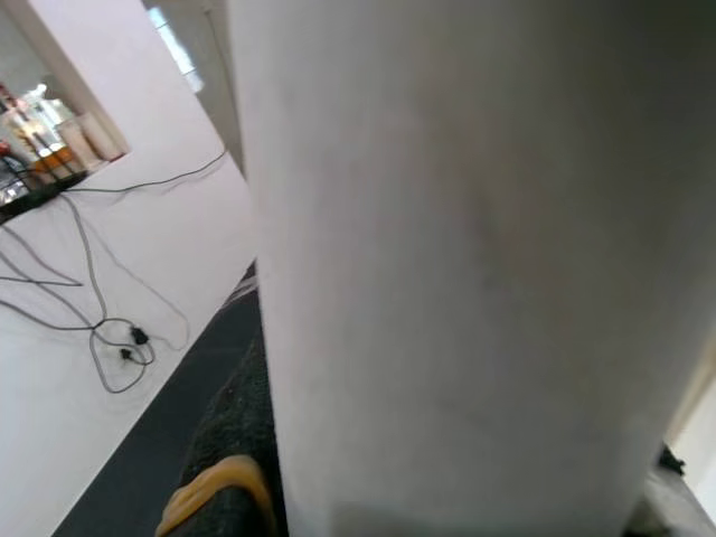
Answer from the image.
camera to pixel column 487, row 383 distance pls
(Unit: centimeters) 5.7 cm
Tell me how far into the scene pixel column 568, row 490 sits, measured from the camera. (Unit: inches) 2.4 in
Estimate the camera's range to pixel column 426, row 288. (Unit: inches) 2.2 in
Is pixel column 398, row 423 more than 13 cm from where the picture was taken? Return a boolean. false
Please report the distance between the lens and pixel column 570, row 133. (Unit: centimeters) 4.7 cm
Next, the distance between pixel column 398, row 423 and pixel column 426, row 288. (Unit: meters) 0.020 m
